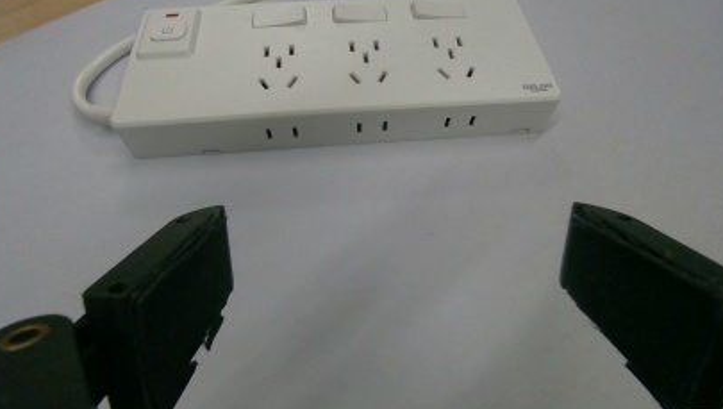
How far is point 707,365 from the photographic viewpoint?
0.063m

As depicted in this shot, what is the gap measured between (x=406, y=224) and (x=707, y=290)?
0.122 metres

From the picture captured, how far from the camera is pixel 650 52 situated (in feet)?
0.788

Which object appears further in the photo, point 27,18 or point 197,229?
point 27,18

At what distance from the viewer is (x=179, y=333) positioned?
0.071 m

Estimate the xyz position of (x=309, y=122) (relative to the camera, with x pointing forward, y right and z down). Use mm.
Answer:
(184, -25, -39)

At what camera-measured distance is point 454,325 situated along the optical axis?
6.21 inches

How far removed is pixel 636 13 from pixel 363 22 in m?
0.191

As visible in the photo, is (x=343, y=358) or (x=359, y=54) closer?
(x=343, y=358)

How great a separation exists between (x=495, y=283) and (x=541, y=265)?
0.023m

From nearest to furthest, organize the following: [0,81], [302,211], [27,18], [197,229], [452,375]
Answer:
[197,229], [452,375], [302,211], [0,81], [27,18]

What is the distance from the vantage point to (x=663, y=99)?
22.1 centimetres

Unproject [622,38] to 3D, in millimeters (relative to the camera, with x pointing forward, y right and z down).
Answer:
(246, 166, -106)

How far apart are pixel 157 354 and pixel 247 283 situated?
10.1cm

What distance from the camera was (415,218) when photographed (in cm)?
18.1

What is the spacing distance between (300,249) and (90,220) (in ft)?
0.329

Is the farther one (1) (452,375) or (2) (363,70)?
(2) (363,70)

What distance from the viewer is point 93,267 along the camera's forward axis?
16.6 centimetres

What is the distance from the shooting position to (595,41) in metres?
0.244

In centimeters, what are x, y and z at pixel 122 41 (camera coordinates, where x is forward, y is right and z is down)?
(22.6, -14.3, -9.7)

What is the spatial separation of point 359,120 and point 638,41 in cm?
19.5

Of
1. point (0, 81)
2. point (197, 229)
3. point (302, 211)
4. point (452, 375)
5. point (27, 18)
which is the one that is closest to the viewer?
point (197, 229)

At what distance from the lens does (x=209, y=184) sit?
188 mm
